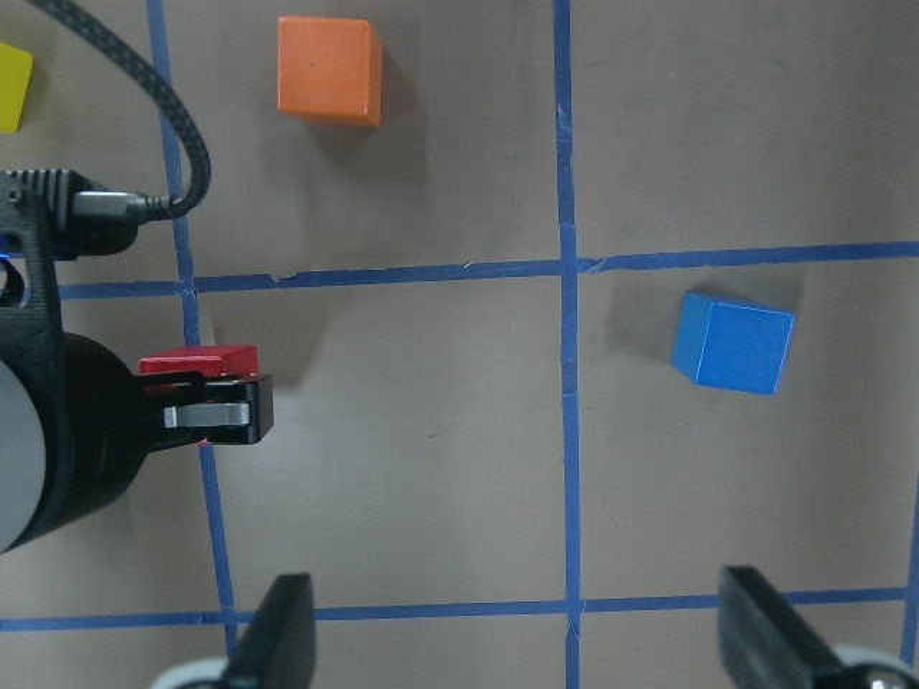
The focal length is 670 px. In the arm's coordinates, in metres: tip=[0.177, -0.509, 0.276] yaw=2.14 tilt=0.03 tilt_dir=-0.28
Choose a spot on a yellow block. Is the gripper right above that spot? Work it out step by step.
Yellow block: pixel (17, 61)
Where the gripper would land: (491, 376)
Offset right in the picture ≈ -0.277 m
Offset up in the picture ≈ 0.200 m
Picture right, in the arm's axes = (cos(yaw), sin(yaw)) = (cos(2.14), sin(2.14)) = (-0.539, 0.842)
Picture up, in the arm's axes = (-sin(yaw), cos(yaw)) = (-0.842, -0.539)
Move = offset right · picture right + offset up · picture up = -0.277 · (-0.539, 0.842) + 0.200 · (-0.842, -0.539) = (-0.019, -0.341) m
Target = tip + move = (0.177, -0.509) + (-0.019, -0.341) = (0.158, -0.850) m
Distance to move = √((-0.019)² + (-0.341)²) = 0.342 m
Lined up (within 0.02 m)? 0.342 ≥ 0.02, so no
